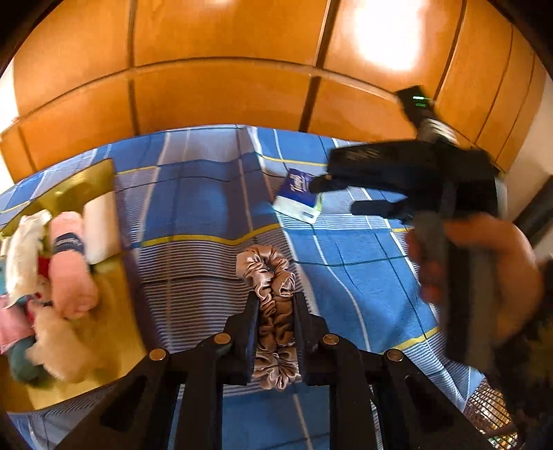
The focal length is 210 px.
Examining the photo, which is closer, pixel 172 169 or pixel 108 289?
pixel 108 289

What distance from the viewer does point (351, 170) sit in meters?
0.129

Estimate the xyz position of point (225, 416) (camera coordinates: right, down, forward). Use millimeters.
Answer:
(-36, 128, 113)

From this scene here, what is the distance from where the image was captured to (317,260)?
0.701 feet

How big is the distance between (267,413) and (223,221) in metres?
0.194

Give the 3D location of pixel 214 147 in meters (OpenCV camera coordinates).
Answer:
(-0.103, -0.157, 0.323)

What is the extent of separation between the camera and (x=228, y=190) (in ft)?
0.869

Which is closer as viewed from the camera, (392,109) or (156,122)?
(156,122)

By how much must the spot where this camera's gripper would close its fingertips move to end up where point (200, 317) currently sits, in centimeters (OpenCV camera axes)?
(-6.1, 2.7, 2.9)

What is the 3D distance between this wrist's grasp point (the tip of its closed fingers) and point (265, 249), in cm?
3.1

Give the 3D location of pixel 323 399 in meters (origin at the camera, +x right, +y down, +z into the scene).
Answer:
(0.038, 0.124, 0.130)

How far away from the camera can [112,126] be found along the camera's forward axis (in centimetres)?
30.1

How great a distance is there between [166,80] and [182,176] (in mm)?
227

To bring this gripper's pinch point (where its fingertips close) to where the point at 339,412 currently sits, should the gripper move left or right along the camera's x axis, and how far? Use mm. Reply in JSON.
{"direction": "right", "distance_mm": 18}

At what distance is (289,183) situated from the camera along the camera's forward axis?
24.4 cm

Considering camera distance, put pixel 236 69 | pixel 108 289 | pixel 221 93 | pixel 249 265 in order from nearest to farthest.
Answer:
pixel 249 265 → pixel 108 289 → pixel 236 69 → pixel 221 93

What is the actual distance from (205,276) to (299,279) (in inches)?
3.26

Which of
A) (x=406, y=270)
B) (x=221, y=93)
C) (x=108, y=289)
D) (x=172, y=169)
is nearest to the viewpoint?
(x=108, y=289)

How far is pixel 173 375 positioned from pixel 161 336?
10.0 centimetres

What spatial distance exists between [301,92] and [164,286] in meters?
0.429

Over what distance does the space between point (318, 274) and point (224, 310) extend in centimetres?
9.0

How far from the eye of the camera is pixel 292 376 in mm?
103

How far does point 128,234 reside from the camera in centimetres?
19.6

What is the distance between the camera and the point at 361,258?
0.230 metres

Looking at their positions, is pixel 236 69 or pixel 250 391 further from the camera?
pixel 236 69

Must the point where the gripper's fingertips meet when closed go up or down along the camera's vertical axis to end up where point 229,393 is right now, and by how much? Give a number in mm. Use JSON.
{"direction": "down", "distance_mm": 78}

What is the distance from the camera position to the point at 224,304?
0.172m
